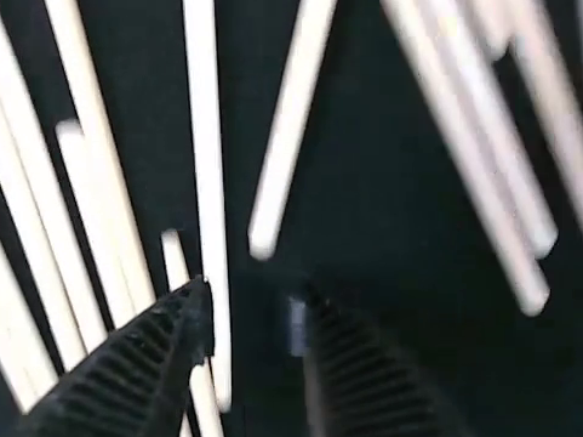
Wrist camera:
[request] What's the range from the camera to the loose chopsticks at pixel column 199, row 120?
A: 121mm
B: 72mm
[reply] A
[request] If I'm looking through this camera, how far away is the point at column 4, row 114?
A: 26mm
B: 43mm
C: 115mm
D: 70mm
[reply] C
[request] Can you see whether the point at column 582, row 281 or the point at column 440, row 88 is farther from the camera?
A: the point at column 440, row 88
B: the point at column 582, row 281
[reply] B
